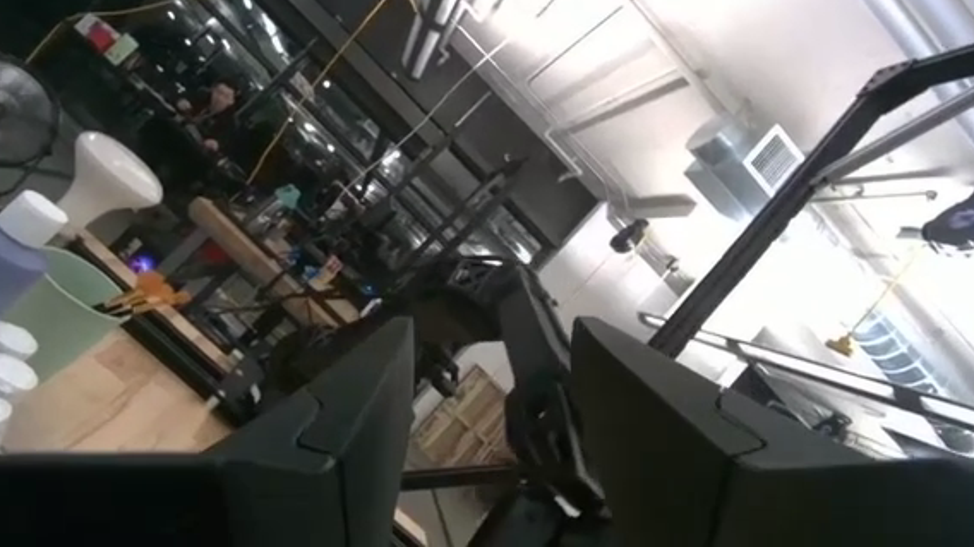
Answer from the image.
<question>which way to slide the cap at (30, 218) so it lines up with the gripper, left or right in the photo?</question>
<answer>right</answer>
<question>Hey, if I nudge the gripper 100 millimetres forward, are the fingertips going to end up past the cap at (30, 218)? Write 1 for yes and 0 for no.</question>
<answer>0</answer>
